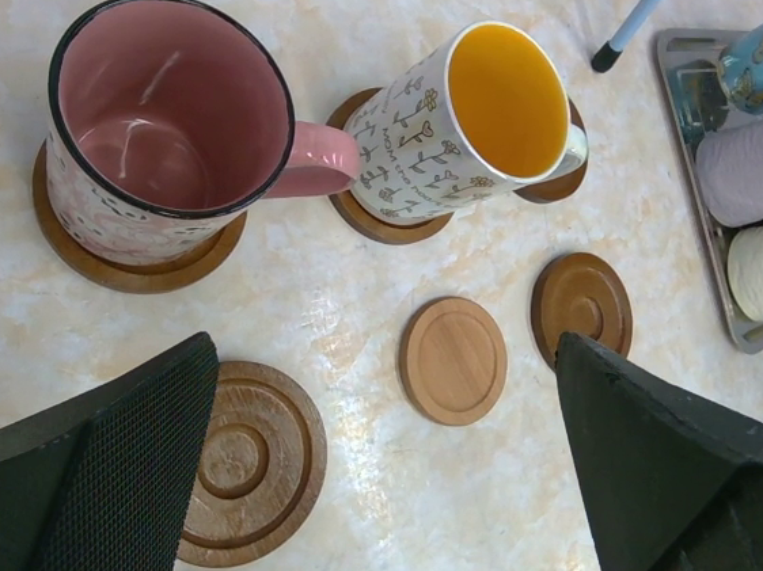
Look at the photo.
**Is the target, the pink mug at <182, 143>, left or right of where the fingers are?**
left

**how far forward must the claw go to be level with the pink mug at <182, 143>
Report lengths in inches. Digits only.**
7.1

